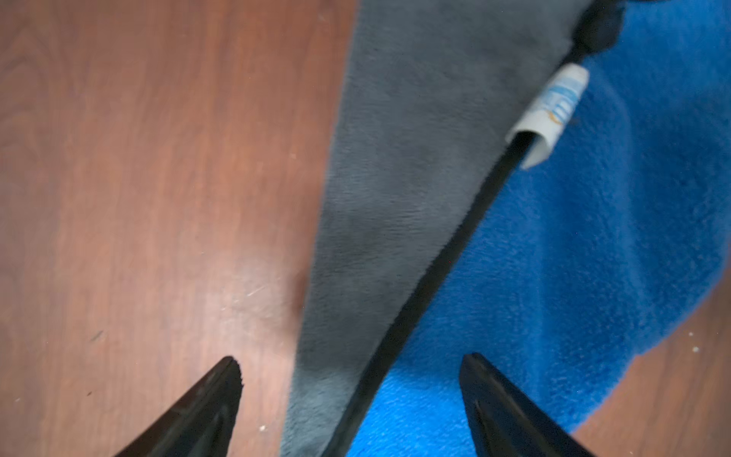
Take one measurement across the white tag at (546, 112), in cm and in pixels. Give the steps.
Real size ≈ 1.5 cm
Opposite edges: (532, 102), (565, 127)
Size in pixels = √((565 - 532)² + (127 - 102)²) = 41 px
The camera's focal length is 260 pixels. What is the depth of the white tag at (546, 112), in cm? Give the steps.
Depth = focal length · real size / size in pixels = 260 · 1.5 / 41 = 9.5 cm
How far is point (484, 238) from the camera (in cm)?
11.6
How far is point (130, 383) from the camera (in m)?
0.131
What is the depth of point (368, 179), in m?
0.120
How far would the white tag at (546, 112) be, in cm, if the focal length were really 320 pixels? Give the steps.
Depth = focal length · real size / size in pixels = 320 · 1.5 / 41 = 11.7 cm
